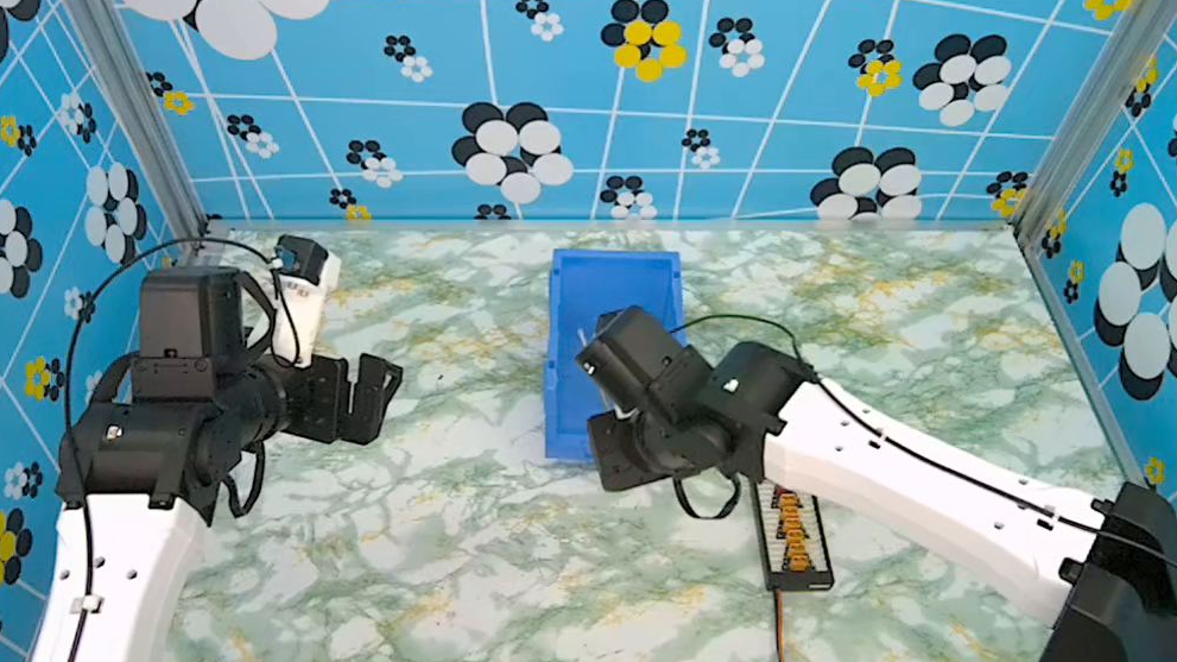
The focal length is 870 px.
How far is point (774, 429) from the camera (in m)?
0.54
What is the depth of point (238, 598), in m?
0.89
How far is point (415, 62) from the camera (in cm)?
107.5
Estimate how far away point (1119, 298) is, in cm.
106.7
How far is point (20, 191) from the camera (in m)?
0.88
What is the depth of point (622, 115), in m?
1.13
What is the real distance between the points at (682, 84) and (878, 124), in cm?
26.3
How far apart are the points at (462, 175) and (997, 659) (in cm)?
84.7
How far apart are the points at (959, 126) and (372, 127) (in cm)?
75.9
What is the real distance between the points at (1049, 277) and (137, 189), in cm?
123.5
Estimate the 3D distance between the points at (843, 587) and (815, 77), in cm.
60.4
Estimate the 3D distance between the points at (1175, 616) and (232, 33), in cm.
103.5
